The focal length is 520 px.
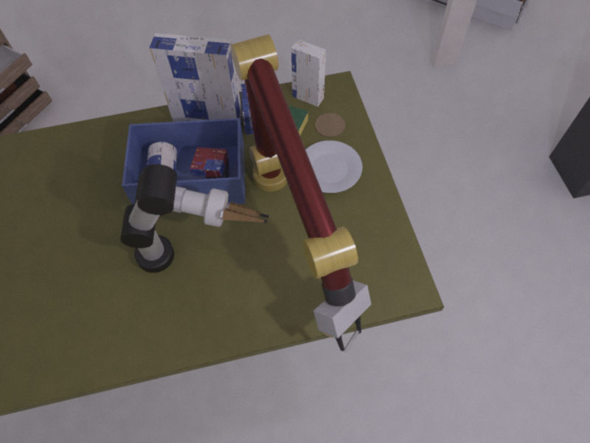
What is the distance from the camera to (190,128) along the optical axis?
4.743 feet

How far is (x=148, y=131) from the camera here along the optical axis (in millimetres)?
1446

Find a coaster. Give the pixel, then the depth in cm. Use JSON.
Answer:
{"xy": [330, 125], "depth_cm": 156.0}

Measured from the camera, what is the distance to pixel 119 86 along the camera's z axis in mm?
2747

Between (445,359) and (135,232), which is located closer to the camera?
(135,232)

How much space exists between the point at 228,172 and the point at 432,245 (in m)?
1.13

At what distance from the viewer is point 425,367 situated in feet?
6.59

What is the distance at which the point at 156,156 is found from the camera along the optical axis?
141.8 centimetres

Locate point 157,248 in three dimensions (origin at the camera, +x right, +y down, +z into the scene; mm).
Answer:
(-338, 66, 1285)

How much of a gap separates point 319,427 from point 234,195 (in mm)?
999

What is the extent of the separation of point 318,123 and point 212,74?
0.36 meters

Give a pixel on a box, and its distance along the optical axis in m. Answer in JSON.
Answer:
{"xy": [209, 162], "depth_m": 1.390}

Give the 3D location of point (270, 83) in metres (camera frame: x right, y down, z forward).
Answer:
(-0.052, -0.289, 1.095)

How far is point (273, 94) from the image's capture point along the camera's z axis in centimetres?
108.7

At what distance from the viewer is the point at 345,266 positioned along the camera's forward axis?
1.01 meters

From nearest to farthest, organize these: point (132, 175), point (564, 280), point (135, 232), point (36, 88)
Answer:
point (135, 232) < point (132, 175) < point (564, 280) < point (36, 88)

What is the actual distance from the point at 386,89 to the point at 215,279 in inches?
68.76

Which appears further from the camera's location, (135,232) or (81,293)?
(81,293)

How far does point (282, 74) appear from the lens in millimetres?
2772
